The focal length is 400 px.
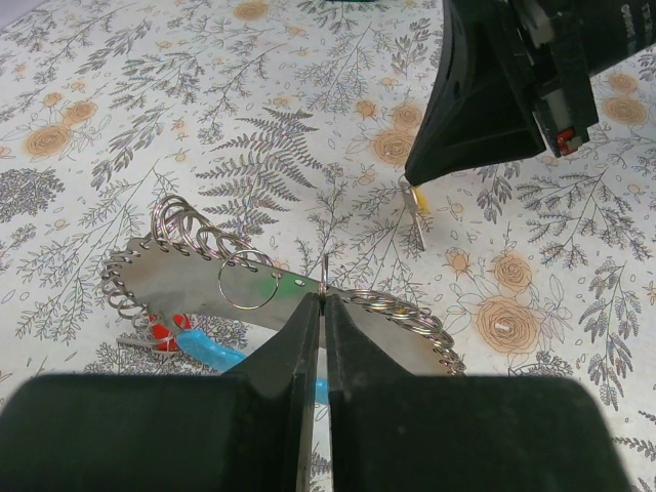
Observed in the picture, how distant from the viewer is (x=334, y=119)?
0.363 m

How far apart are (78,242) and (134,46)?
24.8 centimetres

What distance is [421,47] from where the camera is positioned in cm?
41.6

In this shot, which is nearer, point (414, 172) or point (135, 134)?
point (414, 172)

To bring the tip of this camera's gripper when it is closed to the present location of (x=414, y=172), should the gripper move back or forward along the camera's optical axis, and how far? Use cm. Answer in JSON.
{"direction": "forward", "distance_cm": 9.9}

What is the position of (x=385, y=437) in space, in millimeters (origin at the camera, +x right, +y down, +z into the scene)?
(4, 15, 32)

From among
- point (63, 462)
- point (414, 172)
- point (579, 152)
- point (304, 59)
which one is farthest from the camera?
point (304, 59)

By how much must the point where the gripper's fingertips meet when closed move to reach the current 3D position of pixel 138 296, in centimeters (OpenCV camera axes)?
(-9.1, 0.4, 4.8)

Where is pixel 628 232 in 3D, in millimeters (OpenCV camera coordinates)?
(226, -14, 298)

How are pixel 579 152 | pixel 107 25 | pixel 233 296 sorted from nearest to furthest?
pixel 233 296 → pixel 579 152 → pixel 107 25

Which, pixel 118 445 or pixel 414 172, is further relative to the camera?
pixel 414 172

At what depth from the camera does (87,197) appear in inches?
12.67

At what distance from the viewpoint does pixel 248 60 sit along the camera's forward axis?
1.341 feet

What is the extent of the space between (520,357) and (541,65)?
17.1cm

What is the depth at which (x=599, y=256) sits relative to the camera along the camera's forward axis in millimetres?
288

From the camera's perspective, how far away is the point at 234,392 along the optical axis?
0.112 feet

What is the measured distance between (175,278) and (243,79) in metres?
0.282

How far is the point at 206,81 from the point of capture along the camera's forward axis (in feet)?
1.290

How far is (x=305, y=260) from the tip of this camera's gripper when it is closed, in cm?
14.1

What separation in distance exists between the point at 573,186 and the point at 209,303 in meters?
0.299

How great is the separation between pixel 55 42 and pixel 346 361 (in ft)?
1.714

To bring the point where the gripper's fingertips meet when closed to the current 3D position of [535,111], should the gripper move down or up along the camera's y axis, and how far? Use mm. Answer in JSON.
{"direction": "up", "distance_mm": 85}

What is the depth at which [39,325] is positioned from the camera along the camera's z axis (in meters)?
0.267

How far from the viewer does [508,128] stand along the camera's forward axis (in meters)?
0.209

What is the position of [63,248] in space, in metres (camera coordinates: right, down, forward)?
(-0.201, -0.002, 0.297)

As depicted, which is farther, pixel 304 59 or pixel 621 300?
pixel 304 59

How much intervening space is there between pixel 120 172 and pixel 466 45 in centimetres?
29.0
